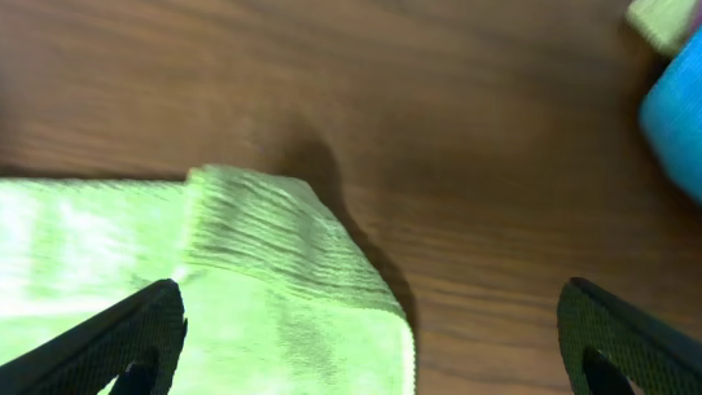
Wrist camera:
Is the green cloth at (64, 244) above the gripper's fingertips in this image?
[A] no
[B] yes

[B]

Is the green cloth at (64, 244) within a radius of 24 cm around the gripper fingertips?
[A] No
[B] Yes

[B]

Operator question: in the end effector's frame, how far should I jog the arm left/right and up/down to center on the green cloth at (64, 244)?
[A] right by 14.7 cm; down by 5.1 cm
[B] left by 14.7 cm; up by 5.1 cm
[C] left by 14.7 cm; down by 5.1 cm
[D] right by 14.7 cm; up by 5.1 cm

[C]

